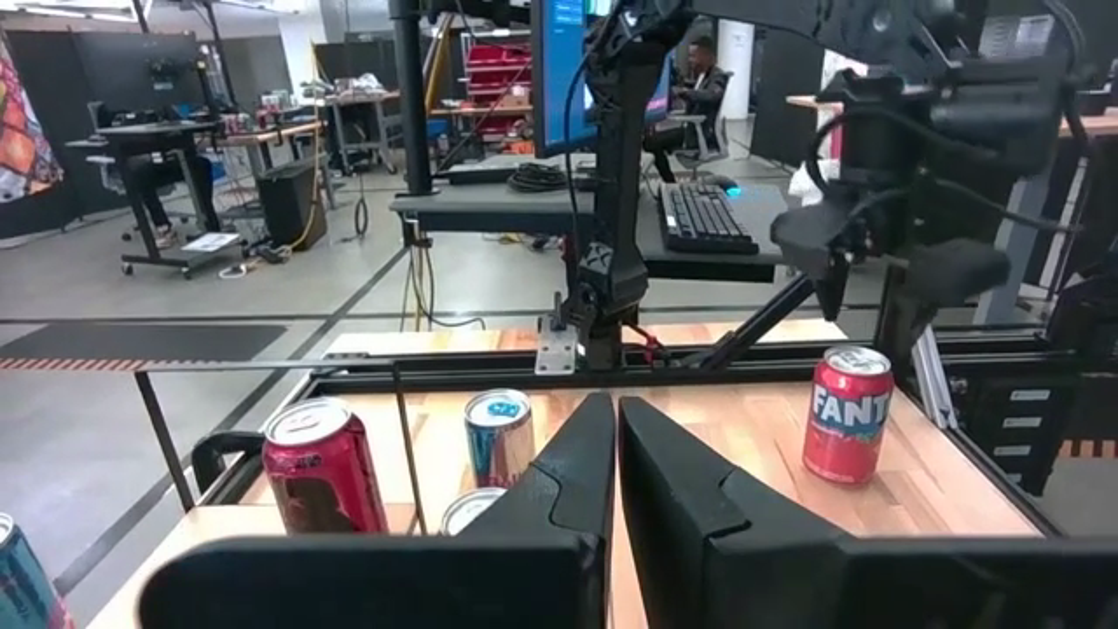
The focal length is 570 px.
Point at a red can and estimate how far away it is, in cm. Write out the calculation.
Pixel: (851, 385)
Opposite edges: (833, 481), (860, 349)
Size in pixels = √((860 − 833)² + (481 − 349)²) = 135 px
Real size ≈ 12.6 cm
Distance from the camera = focal length × real size / size in pixels = 570 × 12.6 / 135 = 53.2 cm
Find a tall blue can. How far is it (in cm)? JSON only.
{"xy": [32, 593], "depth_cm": 28.0}
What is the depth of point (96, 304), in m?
3.275
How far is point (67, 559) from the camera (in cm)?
158.1
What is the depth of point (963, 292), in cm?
39.1
